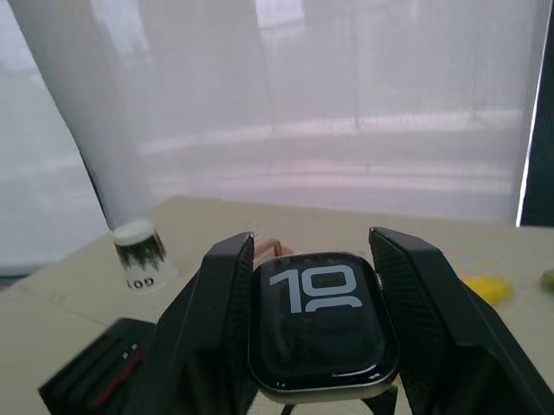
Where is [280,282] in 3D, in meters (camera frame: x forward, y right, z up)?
(0.088, 0.001, -0.020)

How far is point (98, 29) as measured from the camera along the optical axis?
2.999 ft

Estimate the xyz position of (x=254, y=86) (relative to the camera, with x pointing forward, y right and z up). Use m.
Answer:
(0.779, -0.049, 0.267)

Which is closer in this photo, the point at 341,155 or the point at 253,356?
the point at 253,356

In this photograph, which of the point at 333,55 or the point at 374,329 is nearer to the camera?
the point at 374,329

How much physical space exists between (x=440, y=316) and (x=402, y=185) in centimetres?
69.9

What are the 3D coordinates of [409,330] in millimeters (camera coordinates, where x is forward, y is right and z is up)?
(72, 28, -27)

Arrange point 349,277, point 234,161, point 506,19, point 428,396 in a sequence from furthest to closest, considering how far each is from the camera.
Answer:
point 234,161 > point 506,19 > point 349,277 > point 428,396

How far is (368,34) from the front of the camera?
0.63 metres

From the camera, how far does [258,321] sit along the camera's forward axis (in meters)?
0.08

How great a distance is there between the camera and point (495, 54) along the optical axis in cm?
56.4

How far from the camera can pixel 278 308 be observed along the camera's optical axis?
0.268 feet

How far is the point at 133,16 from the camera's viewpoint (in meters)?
0.85

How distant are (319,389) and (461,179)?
0.70 m

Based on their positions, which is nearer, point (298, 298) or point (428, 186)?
point (298, 298)

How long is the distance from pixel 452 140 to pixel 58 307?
721 mm

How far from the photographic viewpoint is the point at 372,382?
69mm

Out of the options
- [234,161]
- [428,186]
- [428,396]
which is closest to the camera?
[428,396]

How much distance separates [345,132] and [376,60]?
15.3 cm

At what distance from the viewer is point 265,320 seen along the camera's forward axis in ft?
0.26

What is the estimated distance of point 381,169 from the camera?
72.4 centimetres

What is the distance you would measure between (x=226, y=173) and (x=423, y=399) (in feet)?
2.88
